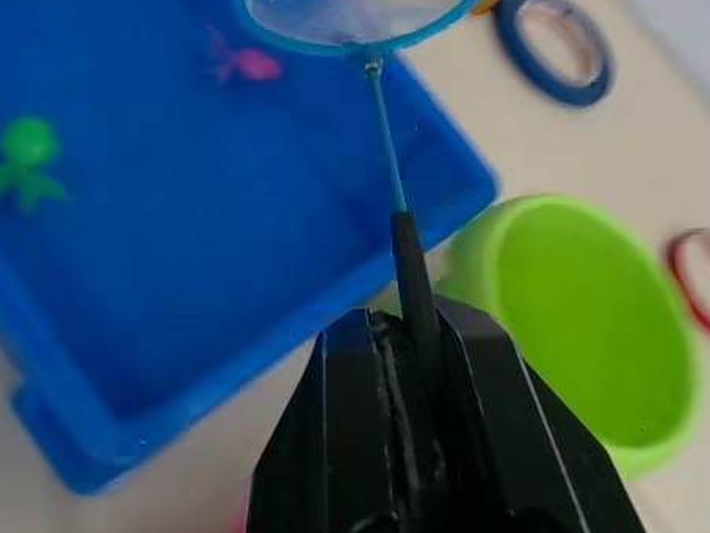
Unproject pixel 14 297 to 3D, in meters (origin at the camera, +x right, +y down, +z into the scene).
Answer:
(-0.103, 0.009, 0.182)

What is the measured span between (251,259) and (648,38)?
0.485 m

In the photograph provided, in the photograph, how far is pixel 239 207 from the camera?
281 mm

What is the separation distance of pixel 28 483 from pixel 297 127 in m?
0.197

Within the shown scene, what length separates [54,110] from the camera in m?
0.253

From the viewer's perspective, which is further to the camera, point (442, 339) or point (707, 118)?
point (707, 118)

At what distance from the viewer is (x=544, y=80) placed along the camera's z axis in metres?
0.452

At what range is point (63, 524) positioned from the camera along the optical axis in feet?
0.675

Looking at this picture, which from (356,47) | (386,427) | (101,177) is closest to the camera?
(386,427)

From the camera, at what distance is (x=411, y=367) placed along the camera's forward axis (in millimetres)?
75

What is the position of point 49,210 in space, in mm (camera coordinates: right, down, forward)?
(-119, -22, 235)

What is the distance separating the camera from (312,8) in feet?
0.628

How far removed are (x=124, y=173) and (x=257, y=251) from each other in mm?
65

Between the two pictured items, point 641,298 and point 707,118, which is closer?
point 641,298

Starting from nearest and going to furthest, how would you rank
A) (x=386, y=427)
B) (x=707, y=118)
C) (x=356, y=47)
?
(x=386, y=427) < (x=356, y=47) < (x=707, y=118)

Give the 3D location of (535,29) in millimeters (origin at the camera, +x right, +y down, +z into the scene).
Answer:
(140, -184, 489)

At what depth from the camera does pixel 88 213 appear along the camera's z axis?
0.243 m

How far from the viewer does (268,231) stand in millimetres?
283

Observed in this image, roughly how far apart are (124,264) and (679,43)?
563 millimetres

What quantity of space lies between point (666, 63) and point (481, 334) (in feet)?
1.970

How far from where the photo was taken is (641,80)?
535mm

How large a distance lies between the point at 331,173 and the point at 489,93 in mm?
166
